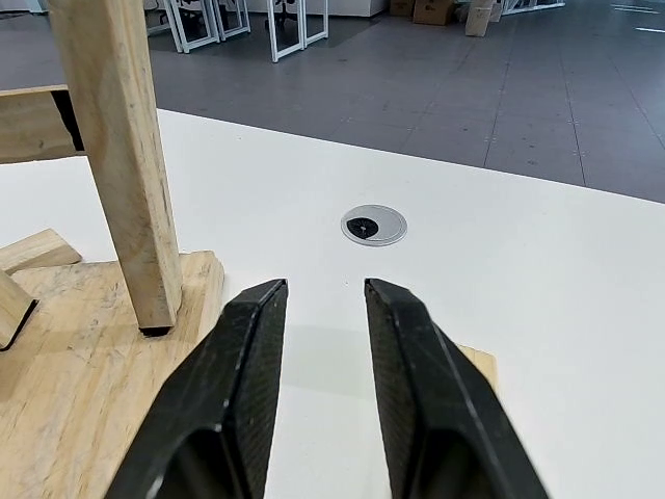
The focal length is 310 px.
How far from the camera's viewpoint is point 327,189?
0.329 m

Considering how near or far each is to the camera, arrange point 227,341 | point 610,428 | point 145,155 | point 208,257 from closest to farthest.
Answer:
point 227,341 < point 145,155 < point 610,428 < point 208,257

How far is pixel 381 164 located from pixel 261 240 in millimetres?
173

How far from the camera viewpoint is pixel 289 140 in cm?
40.6

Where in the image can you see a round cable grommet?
(372, 226)

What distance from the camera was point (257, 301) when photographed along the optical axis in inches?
3.08

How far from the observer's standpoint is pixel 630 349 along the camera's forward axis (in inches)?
7.71

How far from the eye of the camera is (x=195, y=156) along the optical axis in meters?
0.386

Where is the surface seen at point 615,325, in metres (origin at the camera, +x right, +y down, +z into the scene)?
(0.190, 0.037, 0.208)

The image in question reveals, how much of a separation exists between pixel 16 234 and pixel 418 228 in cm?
37.1

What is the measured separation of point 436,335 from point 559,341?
185 millimetres

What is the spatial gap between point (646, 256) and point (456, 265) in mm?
152

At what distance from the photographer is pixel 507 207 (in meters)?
0.297

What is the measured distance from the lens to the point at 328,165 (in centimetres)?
36.2

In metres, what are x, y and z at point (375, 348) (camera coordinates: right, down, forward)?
(0.013, 0.022, 0.089)

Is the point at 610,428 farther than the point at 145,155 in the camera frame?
Yes

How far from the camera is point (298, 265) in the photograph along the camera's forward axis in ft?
0.836

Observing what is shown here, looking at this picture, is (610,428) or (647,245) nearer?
(610,428)
